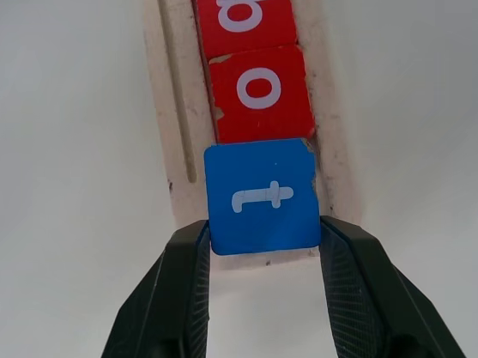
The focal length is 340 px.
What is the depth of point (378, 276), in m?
0.066
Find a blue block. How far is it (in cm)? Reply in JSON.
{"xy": [263, 197], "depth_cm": 9.4}
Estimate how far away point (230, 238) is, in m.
0.094
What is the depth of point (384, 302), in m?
0.061
